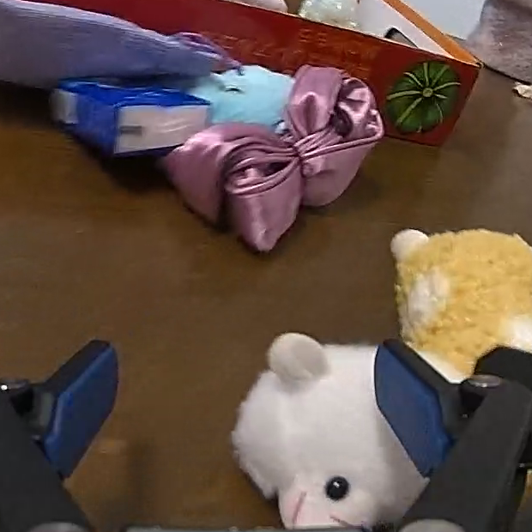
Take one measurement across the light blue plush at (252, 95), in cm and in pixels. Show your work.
Actual span ≈ 5.3 cm
Edges: (188, 90), (288, 98)
Span in the image = sqrt((288 - 188)^2 + (98 - 90)^2) = 100 px
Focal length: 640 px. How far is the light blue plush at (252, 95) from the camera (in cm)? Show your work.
Distance from the camera = focal length * actual span / span in the image = 640 * 5.3 / 100 = 33.9 cm
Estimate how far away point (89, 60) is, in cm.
31.6
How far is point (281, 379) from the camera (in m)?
0.176
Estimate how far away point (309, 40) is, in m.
0.404
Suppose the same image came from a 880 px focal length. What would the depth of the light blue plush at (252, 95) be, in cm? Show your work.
Distance from the camera = focal length * actual span / span in the image = 880 * 5.3 / 100 = 46.6 cm
